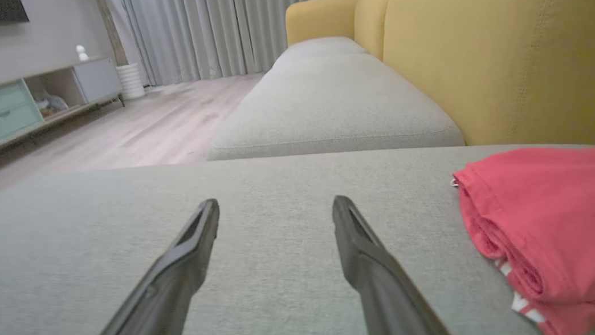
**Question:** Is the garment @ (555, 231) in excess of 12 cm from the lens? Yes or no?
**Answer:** yes

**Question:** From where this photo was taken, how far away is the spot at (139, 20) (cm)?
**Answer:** 338.2

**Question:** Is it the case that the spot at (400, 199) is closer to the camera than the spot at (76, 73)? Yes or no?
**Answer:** yes

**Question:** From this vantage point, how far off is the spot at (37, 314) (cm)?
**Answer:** 19.5

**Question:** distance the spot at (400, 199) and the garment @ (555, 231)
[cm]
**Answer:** 11.8

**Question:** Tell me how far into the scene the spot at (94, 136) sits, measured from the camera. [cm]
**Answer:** 198.3

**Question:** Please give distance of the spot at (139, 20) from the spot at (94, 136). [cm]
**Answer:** 215.3

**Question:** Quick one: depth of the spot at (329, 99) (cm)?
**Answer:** 70.6

